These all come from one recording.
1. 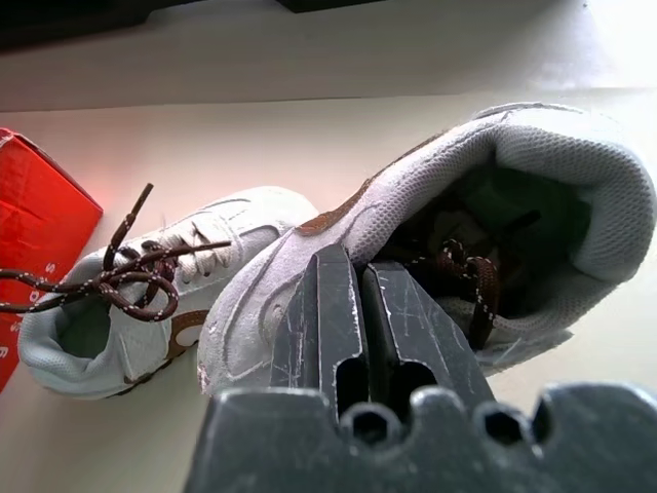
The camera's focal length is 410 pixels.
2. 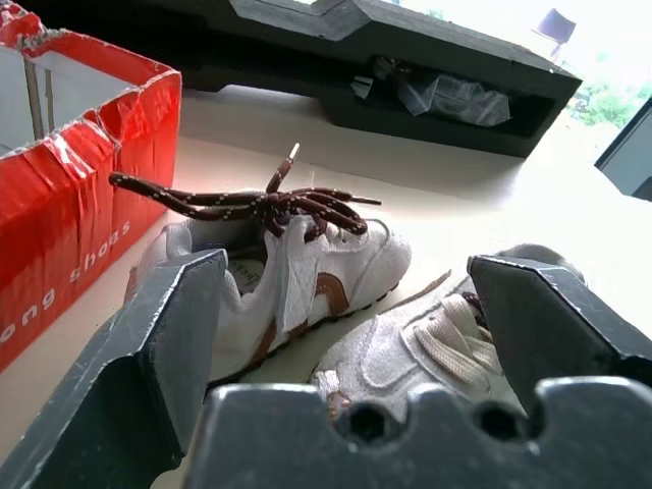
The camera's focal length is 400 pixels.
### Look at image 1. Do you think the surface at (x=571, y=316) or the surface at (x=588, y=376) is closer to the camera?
the surface at (x=571, y=316)

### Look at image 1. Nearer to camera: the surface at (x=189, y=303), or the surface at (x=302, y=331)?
the surface at (x=302, y=331)

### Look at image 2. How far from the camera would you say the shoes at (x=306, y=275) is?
around 0.180 m

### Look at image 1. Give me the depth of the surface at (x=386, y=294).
around 0.078 m

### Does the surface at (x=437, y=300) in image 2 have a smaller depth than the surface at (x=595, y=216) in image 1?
no

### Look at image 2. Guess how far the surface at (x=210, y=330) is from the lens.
around 0.088 m

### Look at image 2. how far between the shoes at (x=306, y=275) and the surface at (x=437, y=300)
around 0.063 m

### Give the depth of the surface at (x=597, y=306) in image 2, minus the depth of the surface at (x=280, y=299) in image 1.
-0.042 m

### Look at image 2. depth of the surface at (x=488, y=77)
around 0.460 m

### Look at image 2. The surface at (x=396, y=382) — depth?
around 0.157 m

